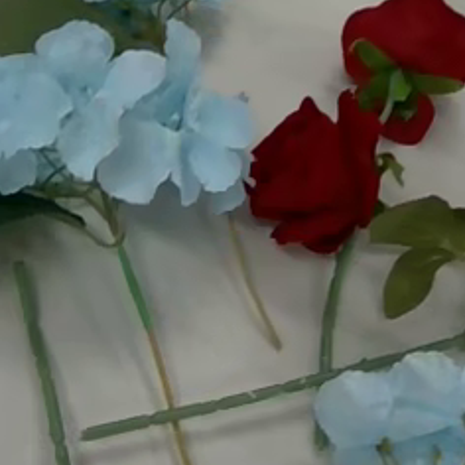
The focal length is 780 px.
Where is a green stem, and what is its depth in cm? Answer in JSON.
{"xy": [458, 339], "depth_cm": 43.1}
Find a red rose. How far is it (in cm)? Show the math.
Position in the image: (314, 182)
Edges: (273, 219), (377, 124)
Apparent size = sqrt((377 - 273)**2 + (219 - 124)**2) = 141 px
True size ~ 7.6 cm
Distance from the camera = focal length * true size / apparent size = 780 * 7.6 / 141 = 42.0 cm
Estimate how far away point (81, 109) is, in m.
0.34
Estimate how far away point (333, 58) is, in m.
0.56
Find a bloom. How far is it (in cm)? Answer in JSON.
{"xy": [432, 46], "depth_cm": 50.5}
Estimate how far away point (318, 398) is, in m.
0.36
